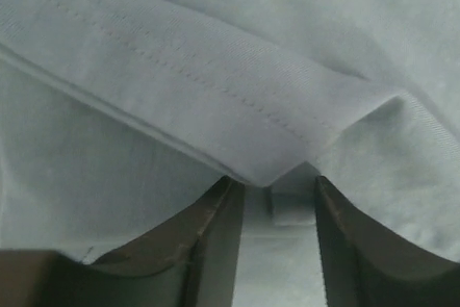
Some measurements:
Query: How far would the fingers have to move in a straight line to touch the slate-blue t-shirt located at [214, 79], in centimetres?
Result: roughly 4.4 cm
